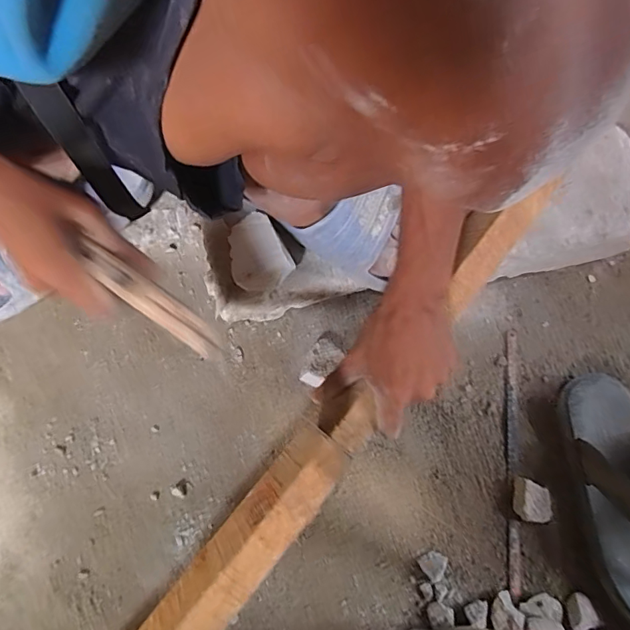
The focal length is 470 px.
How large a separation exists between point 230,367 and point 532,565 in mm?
388

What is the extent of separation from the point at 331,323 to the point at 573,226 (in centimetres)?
30.3

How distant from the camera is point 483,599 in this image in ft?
1.531

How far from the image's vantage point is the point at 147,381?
54.8cm

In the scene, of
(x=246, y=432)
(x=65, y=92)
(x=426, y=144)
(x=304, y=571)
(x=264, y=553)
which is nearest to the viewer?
(x=426, y=144)

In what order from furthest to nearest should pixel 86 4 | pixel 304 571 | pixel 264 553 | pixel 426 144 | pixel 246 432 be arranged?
pixel 246 432
pixel 304 571
pixel 264 553
pixel 86 4
pixel 426 144

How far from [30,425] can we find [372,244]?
0.430 m

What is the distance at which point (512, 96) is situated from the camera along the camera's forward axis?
109mm

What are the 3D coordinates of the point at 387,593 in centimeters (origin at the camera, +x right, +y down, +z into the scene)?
(7.3, 28.1, 46.9)

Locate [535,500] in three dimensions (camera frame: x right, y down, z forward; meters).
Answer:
(0.232, 0.195, 0.489)

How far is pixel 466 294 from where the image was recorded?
0.457 meters

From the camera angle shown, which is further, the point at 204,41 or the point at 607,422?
the point at 607,422

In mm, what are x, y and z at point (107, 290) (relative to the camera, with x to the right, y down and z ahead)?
(-151, -18, 337)

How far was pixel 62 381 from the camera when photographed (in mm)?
544

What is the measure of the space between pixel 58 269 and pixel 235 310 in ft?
0.665

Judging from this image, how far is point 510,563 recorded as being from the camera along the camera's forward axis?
485 mm

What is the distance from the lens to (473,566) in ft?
1.577

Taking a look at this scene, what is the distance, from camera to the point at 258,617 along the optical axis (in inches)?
18.09

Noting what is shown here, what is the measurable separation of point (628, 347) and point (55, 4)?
25.33 inches

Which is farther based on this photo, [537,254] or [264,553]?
[537,254]

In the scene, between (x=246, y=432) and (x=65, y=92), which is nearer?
(x=65, y=92)

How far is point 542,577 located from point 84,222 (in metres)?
0.544

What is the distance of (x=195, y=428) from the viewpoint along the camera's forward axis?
527mm
